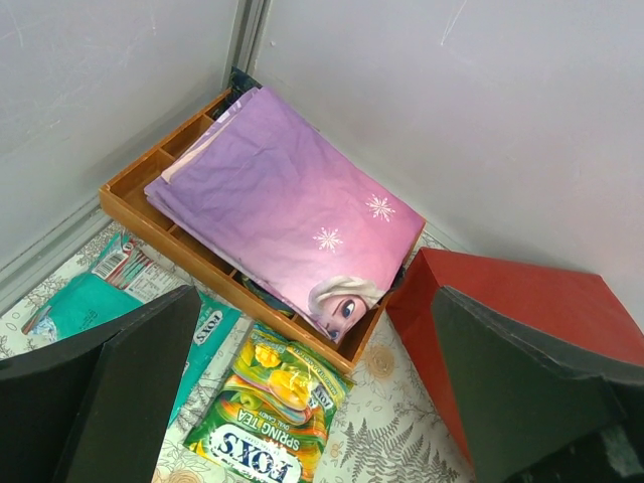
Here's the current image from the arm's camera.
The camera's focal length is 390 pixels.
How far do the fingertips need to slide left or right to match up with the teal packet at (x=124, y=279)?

left by 20.8cm

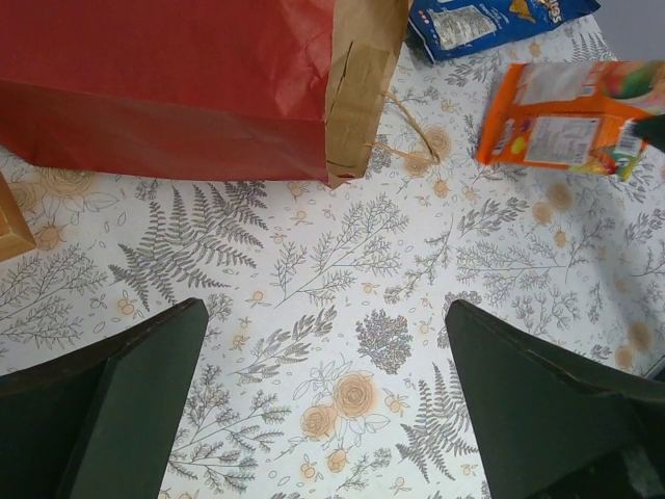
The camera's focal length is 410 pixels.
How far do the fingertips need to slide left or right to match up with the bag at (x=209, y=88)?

left by 5.2cm

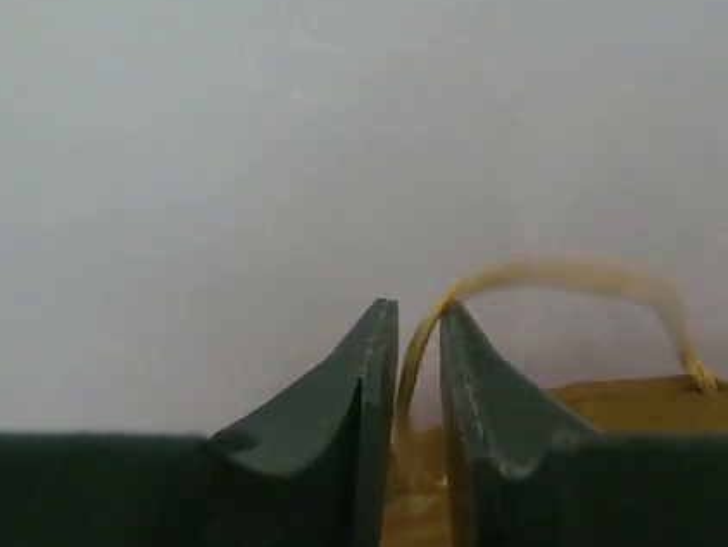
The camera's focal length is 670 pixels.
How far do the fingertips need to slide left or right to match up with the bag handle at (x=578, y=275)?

right by 5.3cm

